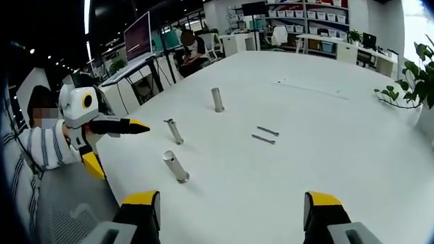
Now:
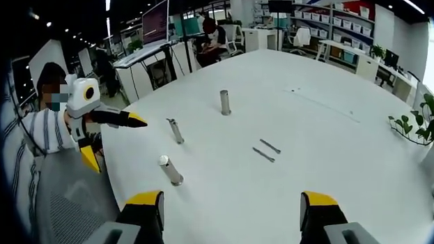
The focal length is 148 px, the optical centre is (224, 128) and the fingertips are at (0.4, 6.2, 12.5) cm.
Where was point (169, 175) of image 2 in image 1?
[175, 172]
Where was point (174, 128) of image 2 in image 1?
[173, 129]
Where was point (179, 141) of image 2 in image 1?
[178, 142]
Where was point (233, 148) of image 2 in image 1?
[233, 138]
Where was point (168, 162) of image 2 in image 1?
[173, 157]
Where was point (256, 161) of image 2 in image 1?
[256, 147]
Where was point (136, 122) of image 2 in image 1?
[138, 127]
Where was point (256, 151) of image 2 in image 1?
[255, 137]
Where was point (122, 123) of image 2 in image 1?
[123, 131]
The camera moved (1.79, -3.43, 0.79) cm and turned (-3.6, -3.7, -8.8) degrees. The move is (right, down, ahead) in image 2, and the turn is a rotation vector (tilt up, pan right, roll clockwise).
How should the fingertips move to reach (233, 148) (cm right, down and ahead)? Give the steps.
In image 1: (233, 138)
Lens distortion: small
Without the rotation = (233, 138) rotated by (3.6, 3.7, 8.8) degrees = (242, 131)
Shift in y = 131 − 148 = -17 px
Pixels from centre = 131 − 128 = 3 px
Depth = (focal length × move down − pixels from centre × move ahead) / shift = (148 × (-3.43) − 3 × 0.79) / (-17) = (-507.64 − 2.37) / (-17) = -510.01 / (-17) = 30.0 cm
Right of the camera ≈ 1.8 cm
Down from the camera ≈ 3.9 cm
Offset = (right, down, depth) − fingertips = (1.8, 3.9, 30.0) − (0.4, 6.2, 12.5) = (1.4, -2.3, 17.5) cm
Between the fingers? no
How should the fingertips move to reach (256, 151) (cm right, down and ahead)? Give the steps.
In image 1: (255, 137)
Lens distortion: small
Without the rotation = (255, 137) rotated by (3.6, 3.7, 8.8) degrees = (264, 133)
Shift in y = 133 − 151 = -18 px
Pixels from centre = 133 − 128 = 5 px
Depth = (focal length × move down − pixels from centre × move ahead) / shift = (148 × (-3.43) − 5 × 0.79) / (-18) = (-507.64 − 3.95) / (-18) = -511.59 / (-18) = 28.4 cm
Right of the camera ≈ 6.3 cm
Down from the camera ≈ 4.5 cm
Offset = (right, down, depth) − fingertips = (6.3, 4.5, 28.4) − (0.4, 6.2, 12.5) = (5.9, -1.7, 15.9) cm
Between the fingers? no
